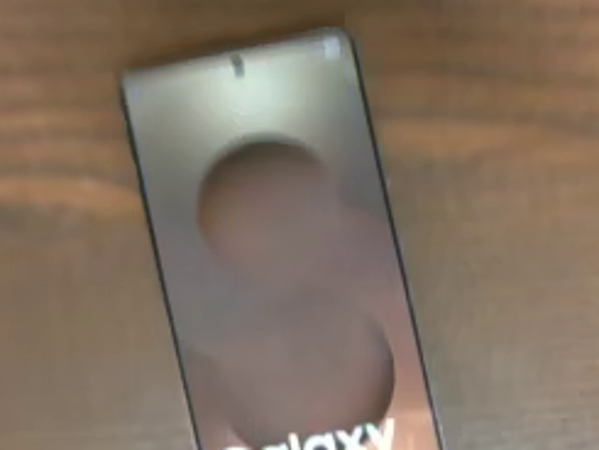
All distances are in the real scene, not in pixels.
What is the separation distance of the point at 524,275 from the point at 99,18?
0.165 m

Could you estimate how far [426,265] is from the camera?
10.47 inches

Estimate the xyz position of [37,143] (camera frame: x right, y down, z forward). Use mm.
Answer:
(-83, -26, 273)

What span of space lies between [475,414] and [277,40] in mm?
143

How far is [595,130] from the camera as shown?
0.870 ft

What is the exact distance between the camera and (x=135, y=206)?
10.67 inches

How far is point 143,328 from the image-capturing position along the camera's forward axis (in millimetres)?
269

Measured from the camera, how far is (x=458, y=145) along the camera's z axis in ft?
0.877

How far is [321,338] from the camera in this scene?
0.839 feet

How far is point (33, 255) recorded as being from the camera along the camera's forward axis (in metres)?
0.272

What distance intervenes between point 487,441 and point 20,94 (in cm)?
19.1

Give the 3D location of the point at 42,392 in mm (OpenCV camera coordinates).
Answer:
(-80, 54, 269)

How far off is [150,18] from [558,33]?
0.454 feet

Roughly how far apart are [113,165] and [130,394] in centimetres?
7.5

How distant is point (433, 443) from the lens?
25.3 centimetres

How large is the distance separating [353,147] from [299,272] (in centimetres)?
4.4

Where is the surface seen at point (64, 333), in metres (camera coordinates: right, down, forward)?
(-0.074, 0.035, 0.270)

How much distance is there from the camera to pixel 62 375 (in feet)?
0.884
